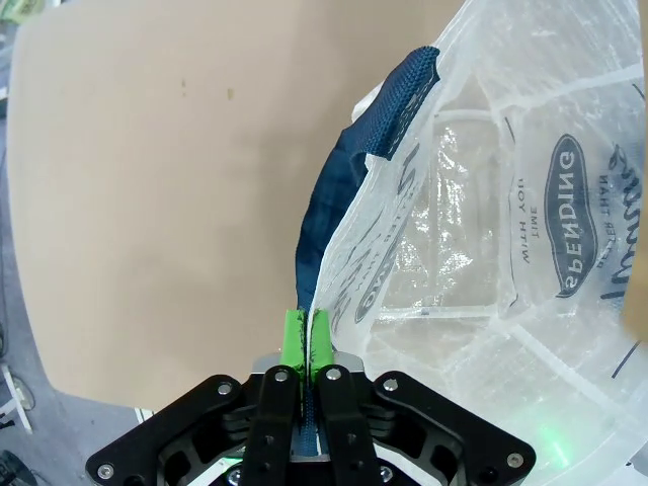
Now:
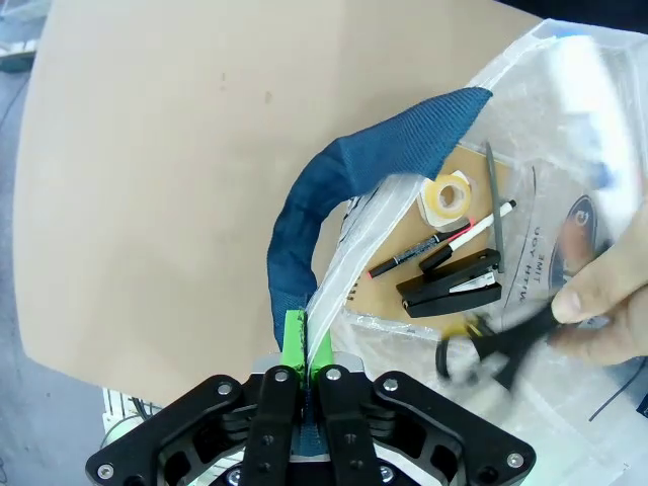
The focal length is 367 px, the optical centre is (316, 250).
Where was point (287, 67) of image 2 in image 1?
[243, 60]
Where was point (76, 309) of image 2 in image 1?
[89, 335]
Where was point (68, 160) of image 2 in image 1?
[55, 194]
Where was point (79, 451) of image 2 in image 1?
hidden
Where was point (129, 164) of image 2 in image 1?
[111, 186]
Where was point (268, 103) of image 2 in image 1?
[232, 99]
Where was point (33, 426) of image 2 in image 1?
[84, 455]
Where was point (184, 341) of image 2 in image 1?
[196, 348]
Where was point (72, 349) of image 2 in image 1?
[93, 374]
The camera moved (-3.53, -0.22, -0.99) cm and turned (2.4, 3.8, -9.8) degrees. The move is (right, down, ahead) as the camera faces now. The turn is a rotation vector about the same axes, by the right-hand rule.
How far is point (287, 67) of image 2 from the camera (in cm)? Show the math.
Match in image 1: (243, 60)
Lens distortion: too large to triangulate
Depth: about 37.6 cm
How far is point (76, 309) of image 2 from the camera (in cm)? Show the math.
Match in image 1: (89, 335)
Lens distortion: too large to triangulate
Depth: about 41.4 cm
